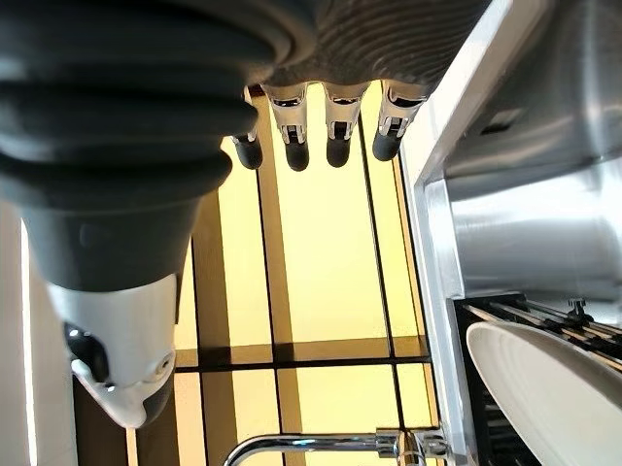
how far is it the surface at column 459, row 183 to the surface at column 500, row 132 19.6 cm.
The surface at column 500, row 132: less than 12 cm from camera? No.
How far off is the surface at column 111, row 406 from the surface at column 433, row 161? 39.7 cm.
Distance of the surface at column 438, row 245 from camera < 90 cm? Yes.
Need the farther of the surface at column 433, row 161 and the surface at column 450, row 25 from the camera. The surface at column 433, row 161.
